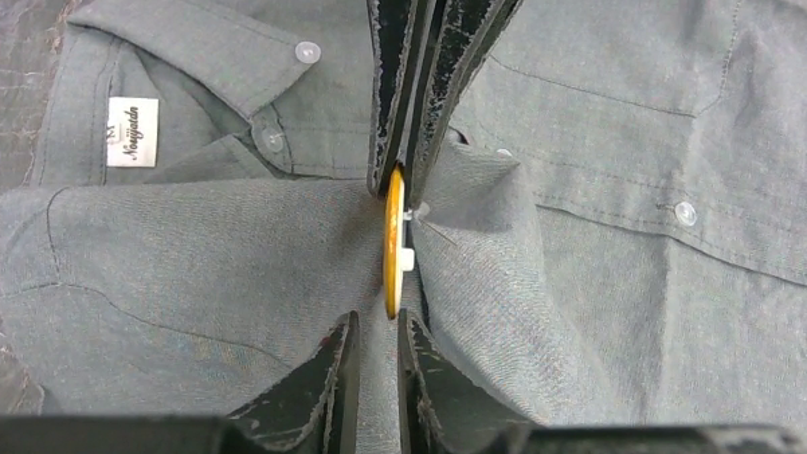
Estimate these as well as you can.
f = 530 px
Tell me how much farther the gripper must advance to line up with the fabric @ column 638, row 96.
Around 14.5 cm to go.
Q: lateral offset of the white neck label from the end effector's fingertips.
11.7 cm to the left, approximately.
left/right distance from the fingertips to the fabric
Roughly 12.7 cm to the right for the fabric.
